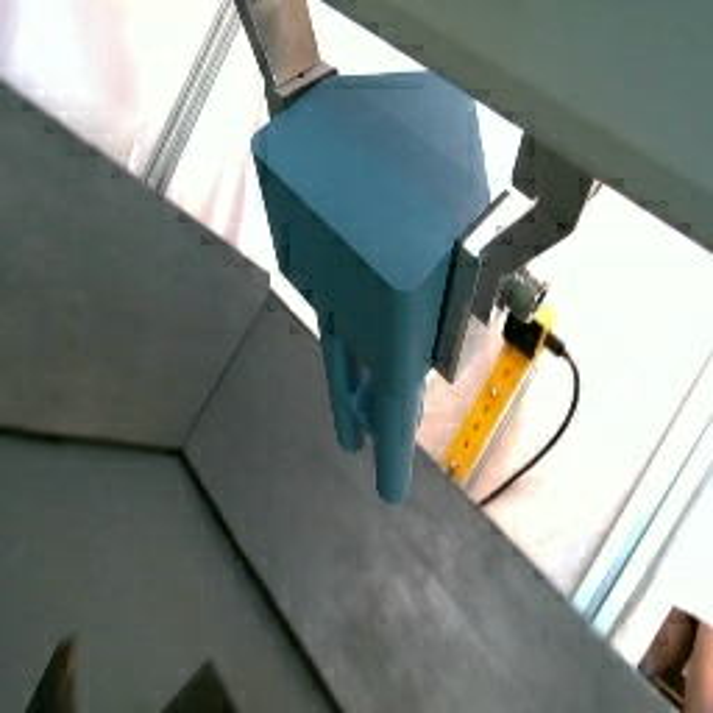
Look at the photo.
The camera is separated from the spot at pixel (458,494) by 45.1 cm.
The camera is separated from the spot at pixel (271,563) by 39.6 cm.
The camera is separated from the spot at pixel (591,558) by 46.7 cm.
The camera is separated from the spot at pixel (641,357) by 48.5 cm.
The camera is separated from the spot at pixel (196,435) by 47.1 cm.
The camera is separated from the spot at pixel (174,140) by 90.4 cm.
